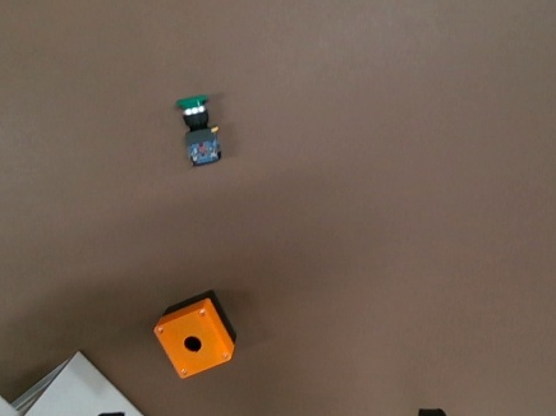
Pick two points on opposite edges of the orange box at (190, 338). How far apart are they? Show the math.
True size ≈ 8.7 cm
Edges: (166, 351), (228, 319)
Size in pixels = √((228 - 166)² + (351 - 319)²) = 70 px
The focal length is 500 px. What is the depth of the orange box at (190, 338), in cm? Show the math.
Distance = focal length · true size / size in pixels = 500 · 8.7 / 70 = 62.1 cm
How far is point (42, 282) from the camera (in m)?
0.658
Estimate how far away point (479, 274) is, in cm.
65.6
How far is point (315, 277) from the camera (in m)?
0.657
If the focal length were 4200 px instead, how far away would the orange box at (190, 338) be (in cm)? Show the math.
Distance = focal length · true size / size in pixels = 4200 · 8.7 / 70 = 522.0 cm
